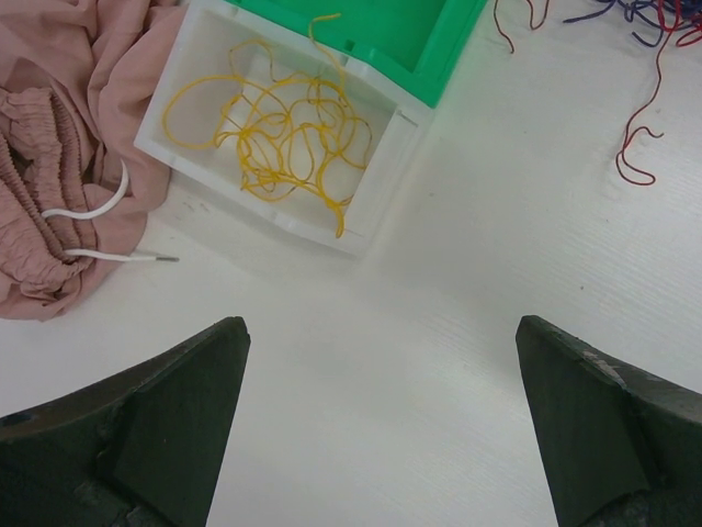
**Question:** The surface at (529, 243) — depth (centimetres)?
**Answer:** 34.8 centimetres.

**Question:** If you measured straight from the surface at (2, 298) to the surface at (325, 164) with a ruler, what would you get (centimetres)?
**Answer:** 28.8 centimetres.

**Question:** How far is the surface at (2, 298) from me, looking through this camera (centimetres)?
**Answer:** 41.0 centimetres.

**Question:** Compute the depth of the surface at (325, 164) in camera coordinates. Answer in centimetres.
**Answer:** 38.4 centimetres.

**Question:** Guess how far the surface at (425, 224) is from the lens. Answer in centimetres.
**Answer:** 37.2 centimetres.

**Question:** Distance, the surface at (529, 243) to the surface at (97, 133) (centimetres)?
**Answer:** 38.1 centimetres.

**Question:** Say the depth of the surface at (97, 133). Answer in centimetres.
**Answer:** 43.4 centimetres.

